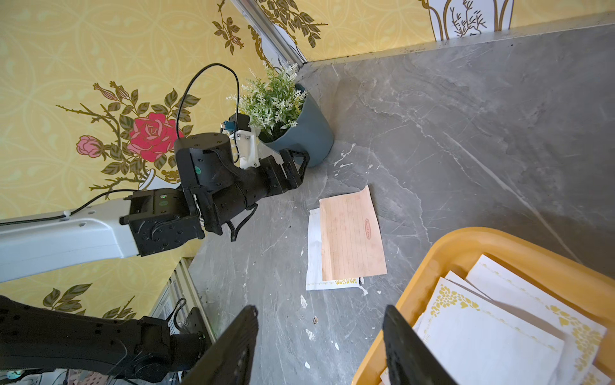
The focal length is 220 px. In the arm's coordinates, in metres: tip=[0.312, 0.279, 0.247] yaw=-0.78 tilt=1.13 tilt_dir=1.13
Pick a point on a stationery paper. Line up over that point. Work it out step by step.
Stationery paper: pixel (490, 349)
Spot straight below the gripper: (427, 332)
Offset right in the image ≈ 0.054 m
Offset up in the image ≈ -0.014 m
Image right, in the arm's axes = (cos(yaw), sin(yaw)) = (cos(-0.78), sin(-0.78)) = (0.711, -0.703)
Image up, in the arm's axes = (-sin(yaw), cos(yaw)) = (0.703, 0.711)
Move = offset right × image right + offset up × image up = 0.054 × (0.711, -0.703) + (-0.014) × (0.703, 0.711) = (0.029, -0.048) m
New position = tip + move = (0.312, 0.279) + (0.029, -0.048) = (0.341, 0.231) m
Length of the move = √(0.029² + (-0.048)²) = 0.056 m
Lined up before moving (within 0.02 m)? 0.056 ≥ 0.02, so no
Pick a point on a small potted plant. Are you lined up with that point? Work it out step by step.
Small potted plant: pixel (287, 118)
Spot straight below the gripper: (427, 332)
Offset right in the image ≈ -0.126 m
Offset up in the image ≈ 0.298 m
Image right, in the arm's axes = (cos(yaw), sin(yaw)) = (cos(-0.78), sin(-0.78)) = (0.711, -0.703)
Image up, in the arm's axes = (-sin(yaw), cos(yaw)) = (0.703, 0.711)
Move = offset right × image right + offset up × image up = -0.126 × (0.711, -0.703) + 0.298 × (0.703, 0.711) = (0.120, 0.300) m
New position = tip + move = (0.312, 0.279) + (0.120, 0.300) = (0.432, 0.579) m
Length of the move = √(0.120² + 0.300²) = 0.323 m
Lined up (within 0.02 m)? 0.323 ≥ 0.02, so no
